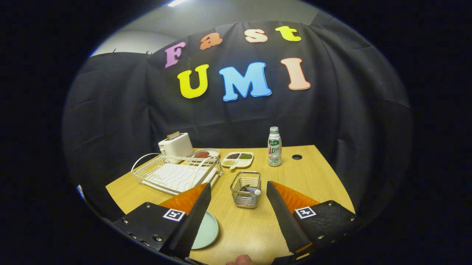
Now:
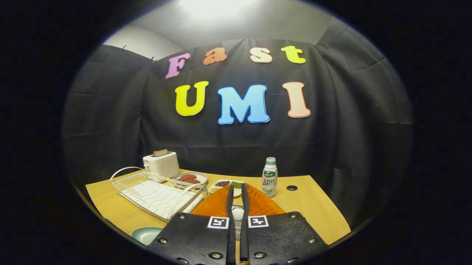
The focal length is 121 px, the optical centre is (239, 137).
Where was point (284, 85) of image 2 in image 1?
[282, 61]
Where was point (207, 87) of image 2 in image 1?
[208, 69]
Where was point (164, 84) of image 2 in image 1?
[165, 73]
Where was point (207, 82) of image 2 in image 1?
[207, 65]
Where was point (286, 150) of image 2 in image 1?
[289, 120]
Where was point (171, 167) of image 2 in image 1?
[185, 147]
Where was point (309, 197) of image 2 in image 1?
[313, 166]
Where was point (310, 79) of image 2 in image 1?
[307, 55]
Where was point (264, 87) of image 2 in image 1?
[263, 64]
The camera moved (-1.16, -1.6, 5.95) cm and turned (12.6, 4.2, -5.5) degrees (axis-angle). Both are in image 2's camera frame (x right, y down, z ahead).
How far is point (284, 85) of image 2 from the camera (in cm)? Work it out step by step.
Match in image 1: (282, 61)
Lens distortion: too large to triangulate
Depth ~ 72.1 cm
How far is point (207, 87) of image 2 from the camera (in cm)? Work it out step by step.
Match in image 1: (208, 69)
Lens distortion: too large to triangulate
Depth ~ 81.0 cm
